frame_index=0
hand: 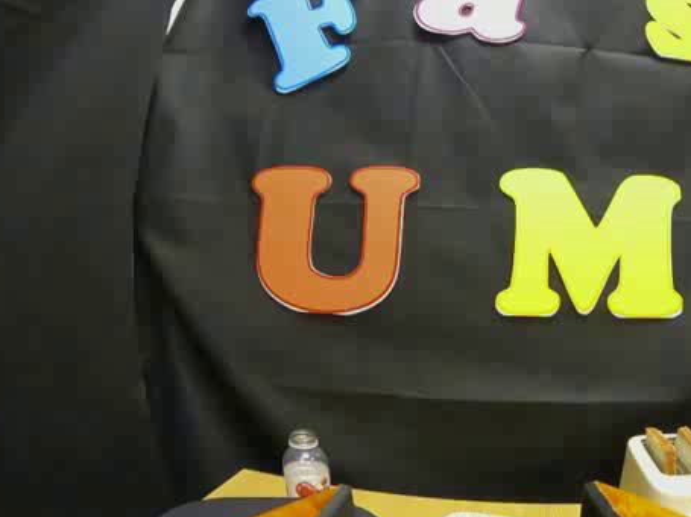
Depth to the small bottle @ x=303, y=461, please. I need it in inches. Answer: 23.4 inches.
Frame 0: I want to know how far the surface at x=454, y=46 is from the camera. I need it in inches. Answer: 31.6 inches.
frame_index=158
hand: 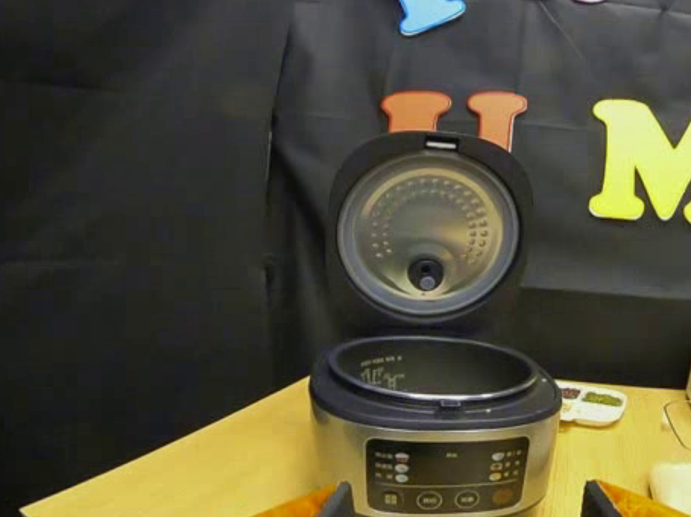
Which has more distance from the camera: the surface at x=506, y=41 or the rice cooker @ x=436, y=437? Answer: The surface at x=506, y=41.
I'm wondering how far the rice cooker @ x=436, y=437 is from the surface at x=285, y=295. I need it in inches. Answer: 31.1 inches.
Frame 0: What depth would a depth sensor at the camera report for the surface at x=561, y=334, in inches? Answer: 27.8 inches.
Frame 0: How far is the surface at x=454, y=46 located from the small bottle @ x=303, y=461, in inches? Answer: 32.0 inches.
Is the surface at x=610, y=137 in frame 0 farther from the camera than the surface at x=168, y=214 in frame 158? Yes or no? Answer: No.
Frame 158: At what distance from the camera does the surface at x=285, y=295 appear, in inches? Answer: 42.3 inches.
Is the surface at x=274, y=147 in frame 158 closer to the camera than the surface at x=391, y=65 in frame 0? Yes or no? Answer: No.
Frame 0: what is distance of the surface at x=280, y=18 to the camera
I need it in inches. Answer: 35.6 inches.
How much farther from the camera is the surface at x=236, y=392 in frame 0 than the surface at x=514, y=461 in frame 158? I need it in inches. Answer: 21.2 inches.
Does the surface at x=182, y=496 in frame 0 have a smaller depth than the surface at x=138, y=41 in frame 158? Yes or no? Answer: No.
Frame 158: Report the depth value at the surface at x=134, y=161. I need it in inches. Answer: 31.7 inches.
